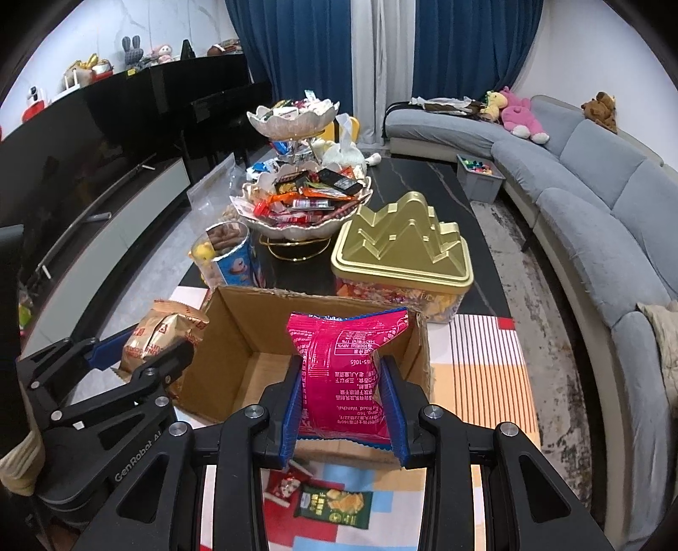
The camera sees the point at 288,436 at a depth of 2.7 inches.
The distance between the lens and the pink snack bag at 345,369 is 3.8 inches.
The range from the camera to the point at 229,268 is 13.9 inches.
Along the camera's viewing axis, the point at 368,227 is 13.9 inches out.
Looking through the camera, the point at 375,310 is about 10.4 inches away.
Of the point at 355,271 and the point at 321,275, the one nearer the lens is the point at 355,271.
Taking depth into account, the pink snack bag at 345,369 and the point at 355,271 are 10.8 inches apart.
